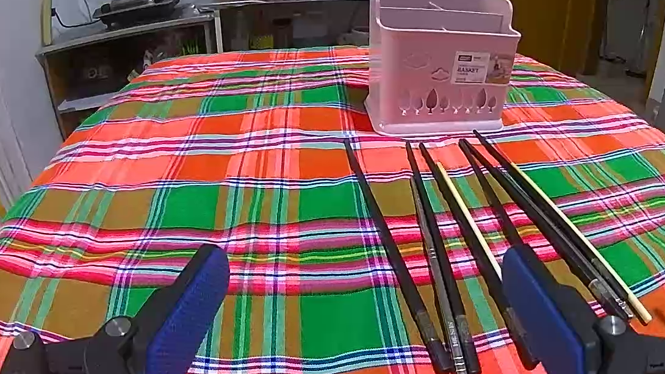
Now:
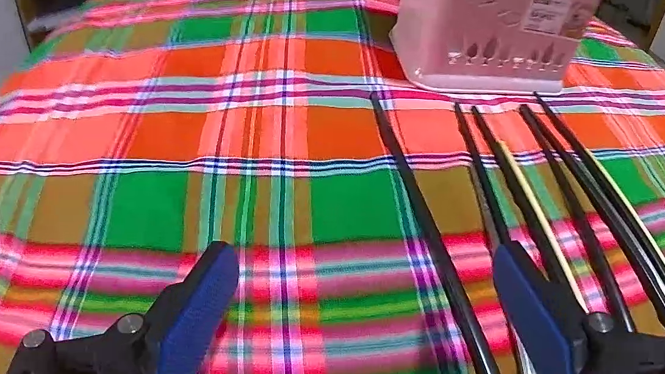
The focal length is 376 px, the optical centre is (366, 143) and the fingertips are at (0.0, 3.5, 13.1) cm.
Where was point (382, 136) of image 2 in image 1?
[350, 164]
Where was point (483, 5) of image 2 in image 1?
[419, 68]
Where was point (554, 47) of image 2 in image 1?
[485, 93]
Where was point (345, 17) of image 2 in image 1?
[330, 92]
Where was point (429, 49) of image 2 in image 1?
[385, 106]
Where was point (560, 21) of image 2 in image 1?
[484, 71]
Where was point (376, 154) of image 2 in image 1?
[344, 174]
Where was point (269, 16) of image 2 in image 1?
[275, 94]
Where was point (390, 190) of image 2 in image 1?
[352, 193]
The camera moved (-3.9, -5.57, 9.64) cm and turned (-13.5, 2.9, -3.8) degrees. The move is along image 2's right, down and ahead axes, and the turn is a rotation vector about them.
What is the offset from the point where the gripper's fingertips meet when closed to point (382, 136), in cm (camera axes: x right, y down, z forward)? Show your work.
In image 1: (350, 164)
Lens distortion: small
Without the rotation = (350, 164) rotated by (13.5, -2.9, 3.8) degrees = (332, 73)
Shift in y = 73 − 136 = -63 px
Pixels from centre = 73 − 143 = -70 px
Depth = (focal length × move down − pixels from centre × move ahead) / shift = (376 × (-5.57) − (-70) × 9.64) / (-63) = (-2094.32 − (-674.8)) / (-63) = -1419.52 / (-63) = 22.5 cm
Right of the camera = (x − centre x) × depth / focal length = (382 − 366) × 22.5 / 376 = 1.0 cm
Down from the camera = (y − centre y) × depth / focal length = (136 − 143) × 22.5 / 376 = -0.4 cm
From the fingertips = (right, down, depth) − fingertips = (1.0, -0.4, 22.5) − (0.0, 3.5, 13.1) = (1.0, -3.9, 9.4) cm
Between the fingers? no
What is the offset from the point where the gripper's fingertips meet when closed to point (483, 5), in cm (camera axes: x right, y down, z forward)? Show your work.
In image 1: (419, 68)
Lens distortion: too large to triangulate
Depth by eye ≈ 23.4 cm
Right of the camera ≈ 7.9 cm
Down from the camera ≈ -9.4 cm
From the fingertips = (right, down, depth) − fingertips = (7.9, -9.4, 23.4) − (0.0, 3.5, 13.1) = (7.9, -12.9, 10.3) cm
Between the fingers? no
